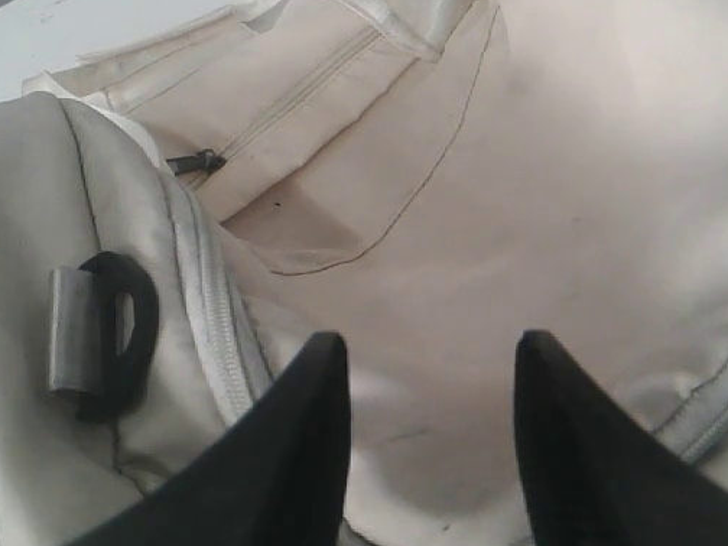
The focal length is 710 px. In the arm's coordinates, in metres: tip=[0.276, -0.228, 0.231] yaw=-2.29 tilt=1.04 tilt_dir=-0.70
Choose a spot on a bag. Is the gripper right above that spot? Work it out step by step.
Bag: at (592, 127)
Spot straight below the gripper: (431, 493)
Error right in the picture ≈ 0.078 m
Error up in the picture ≈ 0.190 m
Picture right, in the arm's axes = (cos(yaw), sin(yaw)) = (cos(-2.29), sin(-2.29)) = (-0.659, -0.752)
Picture up, in the arm's axes = (-sin(yaw), cos(yaw)) = (0.752, -0.659)
Move = error right × picture right + error up × picture up = 0.078 × (-0.659, -0.752) + 0.190 × (0.752, -0.659) = (0.091, -0.184) m
New position = tip + move = (0.276, -0.228) + (0.091, -0.184) = (0.367, -0.412) m
Distance to move = √(0.091² + (-0.184)²) = 0.205 m
Lined up (within 0.02 m)? 0.205 ≥ 0.02, so no
